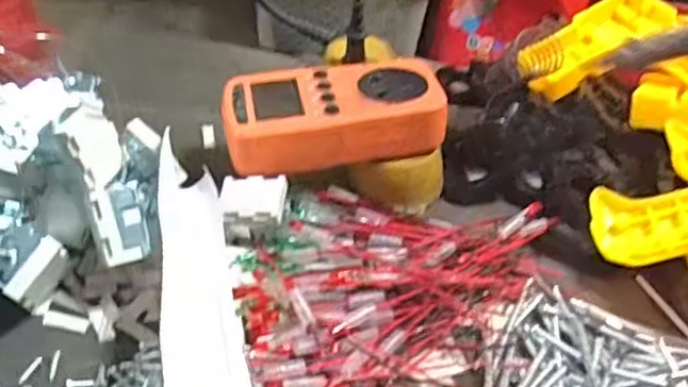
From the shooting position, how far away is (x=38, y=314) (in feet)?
1.110

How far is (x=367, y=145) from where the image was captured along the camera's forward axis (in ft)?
1.322

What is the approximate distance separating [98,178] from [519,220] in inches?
9.24

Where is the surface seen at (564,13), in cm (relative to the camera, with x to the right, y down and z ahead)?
(18.8, -15.4, 59.8)

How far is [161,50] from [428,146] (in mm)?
281

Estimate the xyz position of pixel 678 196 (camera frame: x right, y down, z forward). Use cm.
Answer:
(19.4, 0.2, 40.6)

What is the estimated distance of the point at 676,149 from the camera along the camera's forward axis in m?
0.439

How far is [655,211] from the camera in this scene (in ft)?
1.328

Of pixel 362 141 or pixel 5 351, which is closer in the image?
pixel 5 351

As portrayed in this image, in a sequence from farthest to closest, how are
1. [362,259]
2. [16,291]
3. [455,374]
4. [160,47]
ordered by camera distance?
[160,47], [362,259], [455,374], [16,291]

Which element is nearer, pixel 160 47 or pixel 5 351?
pixel 5 351

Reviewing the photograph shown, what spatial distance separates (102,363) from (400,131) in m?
0.200

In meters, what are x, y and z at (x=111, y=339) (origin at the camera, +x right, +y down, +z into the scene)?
(-0.110, 0.069, 0.332)

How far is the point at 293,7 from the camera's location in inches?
23.31

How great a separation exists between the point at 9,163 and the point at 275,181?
0.445ft

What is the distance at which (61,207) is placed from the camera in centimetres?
35.9

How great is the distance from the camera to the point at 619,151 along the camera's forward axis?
499 millimetres

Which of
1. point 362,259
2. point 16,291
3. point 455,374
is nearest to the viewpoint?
point 16,291

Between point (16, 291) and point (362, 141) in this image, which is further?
point (362, 141)

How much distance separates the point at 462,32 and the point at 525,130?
0.527 feet

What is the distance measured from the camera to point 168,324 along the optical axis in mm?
272

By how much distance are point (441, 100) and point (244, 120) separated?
0.115m

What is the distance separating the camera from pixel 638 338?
1.159ft
